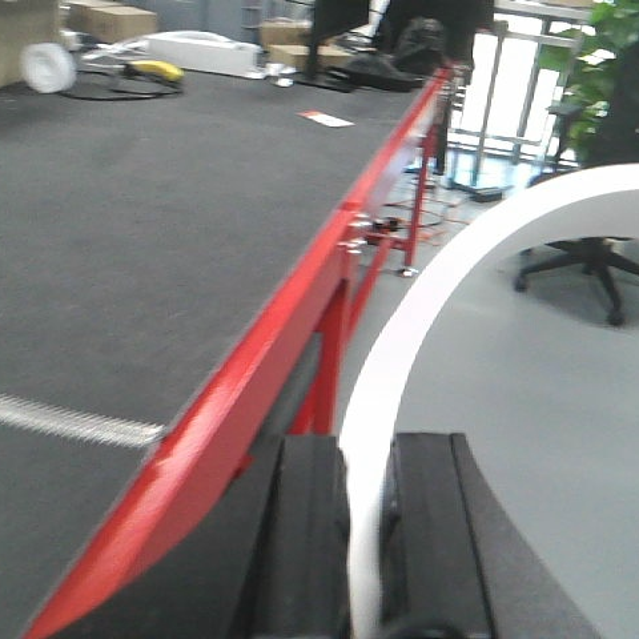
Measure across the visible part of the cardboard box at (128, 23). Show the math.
Real span ≈ 19.2 cm
Endpoints: (88, 23), (157, 23)
Apparent span = 157 − 88 = 69 px
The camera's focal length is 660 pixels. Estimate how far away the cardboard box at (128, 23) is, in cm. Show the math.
Distance from the camera = focal length × real span / apparent span = 660 × 19.2 / 69 = 183.7 cm
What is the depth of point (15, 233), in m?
0.901
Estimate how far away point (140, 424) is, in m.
0.568
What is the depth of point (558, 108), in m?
2.444
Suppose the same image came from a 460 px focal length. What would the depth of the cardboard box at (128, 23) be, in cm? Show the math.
Distance from the camera = focal length × real span / apparent span = 460 × 19.2 / 69 = 128.0 cm
